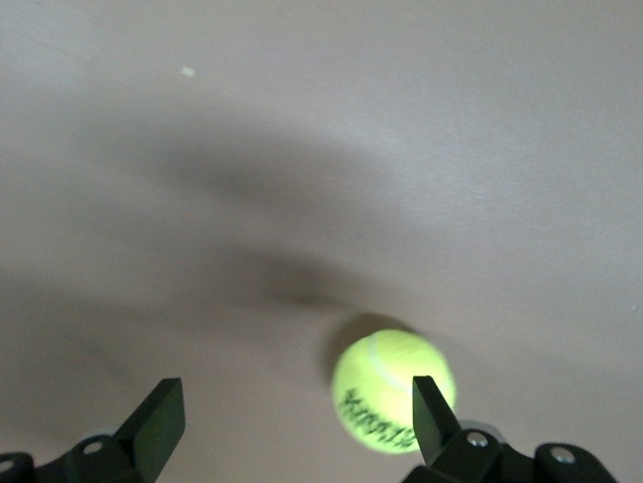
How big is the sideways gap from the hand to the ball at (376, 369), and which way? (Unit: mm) 38 mm right
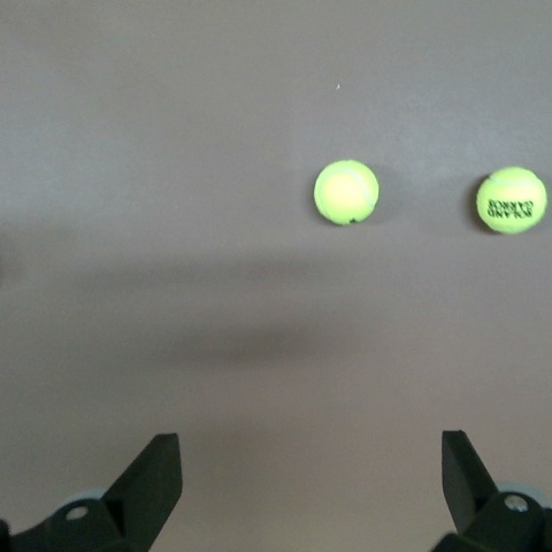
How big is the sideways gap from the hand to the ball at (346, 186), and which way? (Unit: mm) 19 mm right
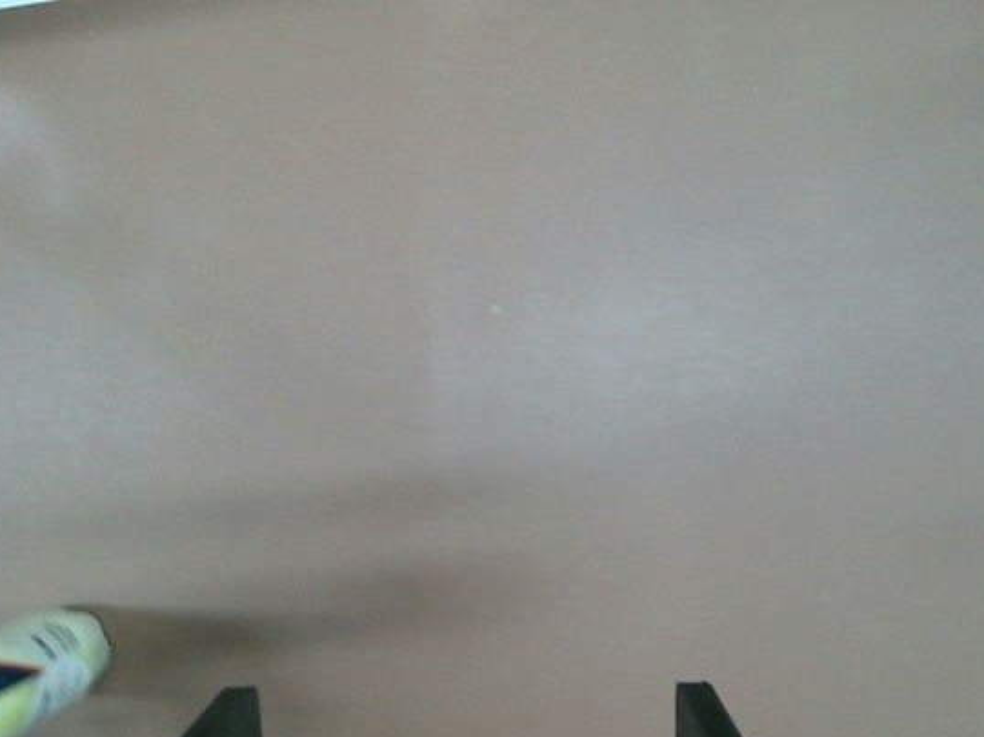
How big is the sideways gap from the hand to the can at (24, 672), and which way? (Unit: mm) 313 mm left
